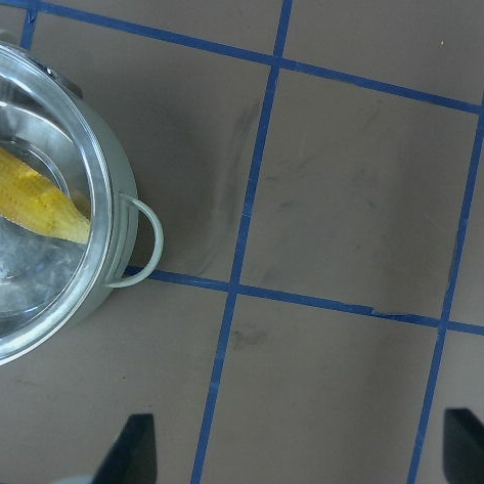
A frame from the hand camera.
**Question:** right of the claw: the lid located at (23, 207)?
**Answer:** No

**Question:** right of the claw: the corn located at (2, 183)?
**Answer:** No

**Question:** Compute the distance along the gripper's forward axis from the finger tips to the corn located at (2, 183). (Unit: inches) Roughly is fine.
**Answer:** 9 in

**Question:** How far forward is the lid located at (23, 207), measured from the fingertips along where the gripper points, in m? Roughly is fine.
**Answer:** 0.23 m

